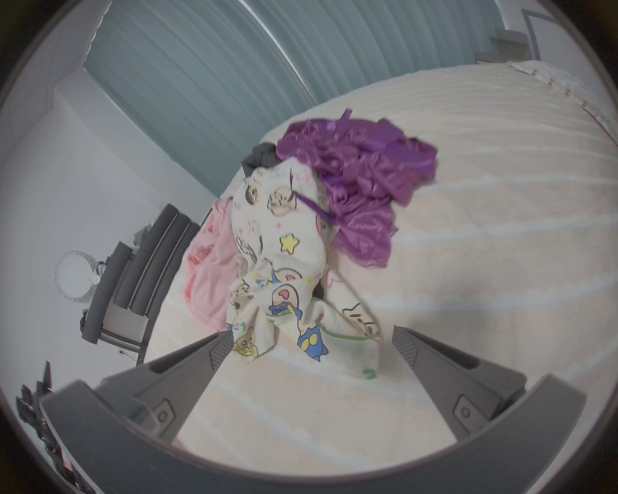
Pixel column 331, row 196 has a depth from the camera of 22.8 centimetres.
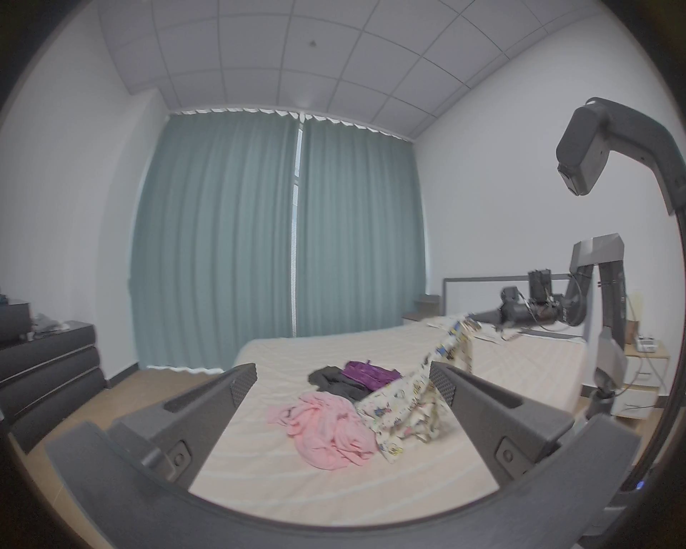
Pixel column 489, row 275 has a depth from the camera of 141.3 centimetres.
